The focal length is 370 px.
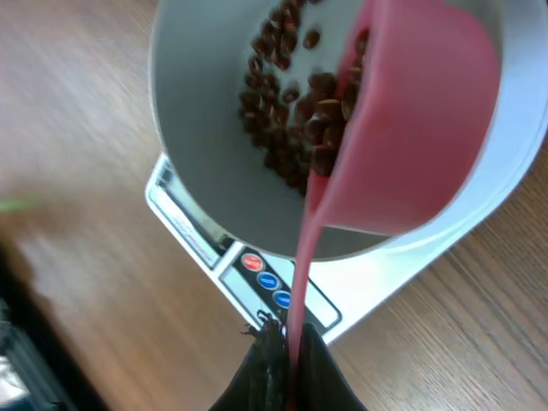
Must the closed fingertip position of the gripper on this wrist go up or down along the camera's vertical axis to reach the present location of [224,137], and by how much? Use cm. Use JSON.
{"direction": "up", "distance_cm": 6.5}

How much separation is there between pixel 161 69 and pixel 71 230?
240mm

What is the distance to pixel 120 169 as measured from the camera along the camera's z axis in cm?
28.7

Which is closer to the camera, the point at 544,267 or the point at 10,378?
the point at 544,267

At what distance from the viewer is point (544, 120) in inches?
5.10

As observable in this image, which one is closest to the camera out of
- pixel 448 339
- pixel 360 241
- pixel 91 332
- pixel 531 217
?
pixel 360 241

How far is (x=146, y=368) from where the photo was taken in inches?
12.50

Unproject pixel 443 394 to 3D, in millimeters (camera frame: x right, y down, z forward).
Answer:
(94, 104, 198)

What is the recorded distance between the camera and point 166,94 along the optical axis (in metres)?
0.147

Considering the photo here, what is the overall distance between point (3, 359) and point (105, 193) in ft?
0.780

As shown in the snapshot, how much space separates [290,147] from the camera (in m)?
0.167

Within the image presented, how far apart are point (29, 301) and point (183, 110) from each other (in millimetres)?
343

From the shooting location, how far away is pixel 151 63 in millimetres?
142

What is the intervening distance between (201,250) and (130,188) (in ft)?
0.284

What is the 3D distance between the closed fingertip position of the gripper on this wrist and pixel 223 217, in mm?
61

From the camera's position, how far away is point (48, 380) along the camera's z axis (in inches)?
14.30

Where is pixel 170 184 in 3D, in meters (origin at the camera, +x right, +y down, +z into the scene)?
(-0.065, -0.013, 0.240)

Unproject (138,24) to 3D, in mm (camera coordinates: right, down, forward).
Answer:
(-90, -121, 252)

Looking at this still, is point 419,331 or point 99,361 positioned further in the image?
point 99,361

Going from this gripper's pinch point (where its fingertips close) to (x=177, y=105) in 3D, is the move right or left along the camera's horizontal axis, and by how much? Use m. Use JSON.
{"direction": "left", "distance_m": 0.044}

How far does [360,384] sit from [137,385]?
20.7 centimetres

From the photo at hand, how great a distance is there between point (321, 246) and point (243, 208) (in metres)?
0.038

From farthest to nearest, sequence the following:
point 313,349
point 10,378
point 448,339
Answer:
point 10,378 → point 448,339 → point 313,349

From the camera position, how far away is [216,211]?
0.468 ft

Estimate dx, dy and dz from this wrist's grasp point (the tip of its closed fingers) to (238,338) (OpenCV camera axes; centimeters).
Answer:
(-3.0, 5.9, 16.7)

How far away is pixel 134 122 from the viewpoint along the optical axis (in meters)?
0.270

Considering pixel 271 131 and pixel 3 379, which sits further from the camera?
pixel 3 379
